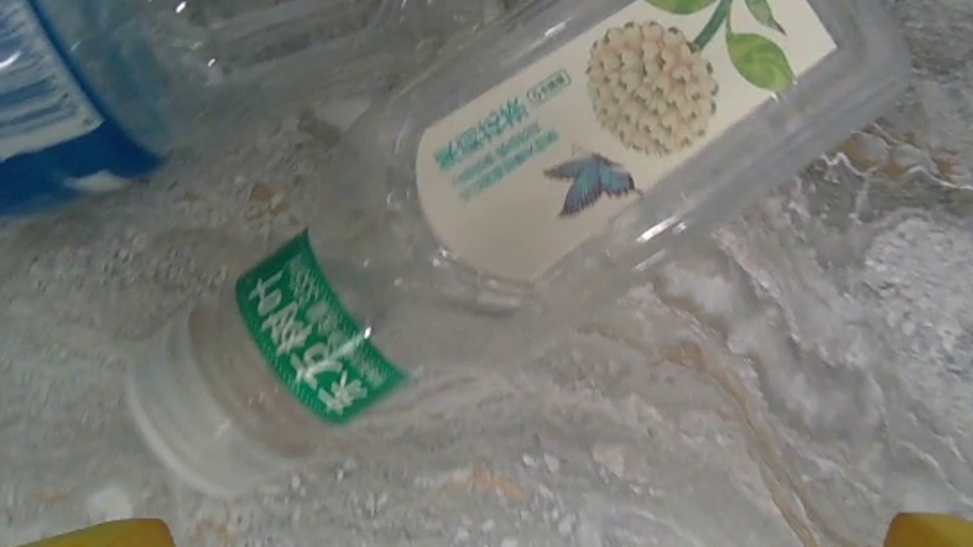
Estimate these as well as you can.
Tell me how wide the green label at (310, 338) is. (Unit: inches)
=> 0.7 inches
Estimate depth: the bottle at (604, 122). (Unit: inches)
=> 4.8 inches
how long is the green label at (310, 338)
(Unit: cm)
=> 3.6 centimetres
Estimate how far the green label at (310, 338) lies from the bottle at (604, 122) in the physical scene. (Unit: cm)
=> 6.8 centimetres
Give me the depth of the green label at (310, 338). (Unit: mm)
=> 135 millimetres
